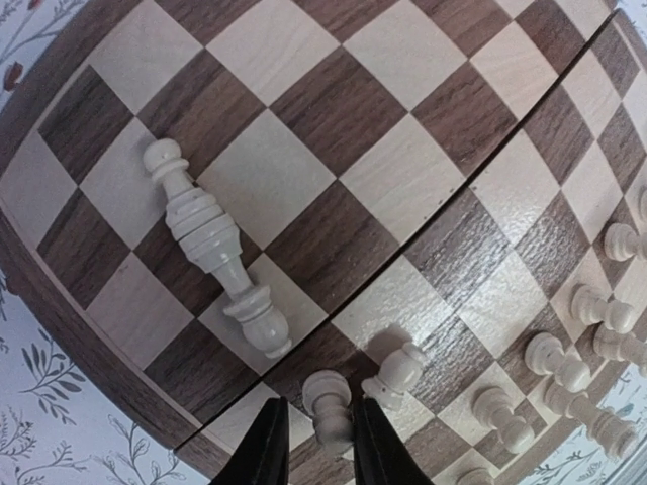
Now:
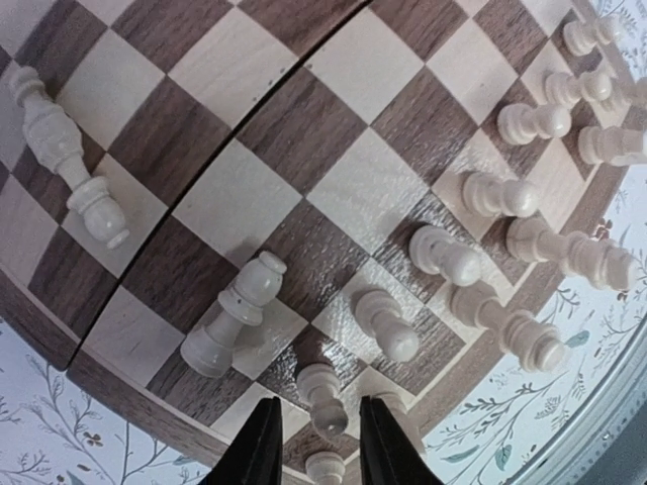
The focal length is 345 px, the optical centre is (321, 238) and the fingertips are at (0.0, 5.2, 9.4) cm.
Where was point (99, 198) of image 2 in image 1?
[266, 309]
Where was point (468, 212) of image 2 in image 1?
[572, 319]
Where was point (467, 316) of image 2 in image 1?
[559, 407]
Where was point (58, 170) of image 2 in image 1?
[215, 272]
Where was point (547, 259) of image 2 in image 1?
[624, 359]
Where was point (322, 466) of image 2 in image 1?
out of view
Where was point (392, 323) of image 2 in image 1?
[514, 422]
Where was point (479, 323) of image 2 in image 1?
[569, 414]
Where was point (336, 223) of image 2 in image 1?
[475, 334]
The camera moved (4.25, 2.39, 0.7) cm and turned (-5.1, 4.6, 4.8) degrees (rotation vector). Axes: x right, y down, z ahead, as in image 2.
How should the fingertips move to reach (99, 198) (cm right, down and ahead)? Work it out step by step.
Match in image 1: (266, 309)
Lens distortion: too large to triangulate
Estimated depth: about 8.5 cm
Right of the camera: about -6.4 cm
Down from the camera: about -1.1 cm
From the fingertips = (right, down, depth) - fingertips = (-6.4, -1.1, 8.5) - (0.0, 5.2, 9.4) = (-6.4, -6.3, -0.9) cm
Would closing now pinch that exact spot? no
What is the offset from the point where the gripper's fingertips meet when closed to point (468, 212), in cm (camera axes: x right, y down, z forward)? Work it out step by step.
Match in image 1: (572, 319)
Lens distortion: too large to triangulate
Estimated depth: about 11.7 cm
Right of the camera: about 5.3 cm
Down from the camera: about -0.9 cm
From the fingertips = (right, down, depth) - fingertips = (5.3, -0.9, 11.7) - (0.0, 5.2, 9.4) = (5.3, -6.1, 2.3) cm
Would closing now pinch that exact spot? no
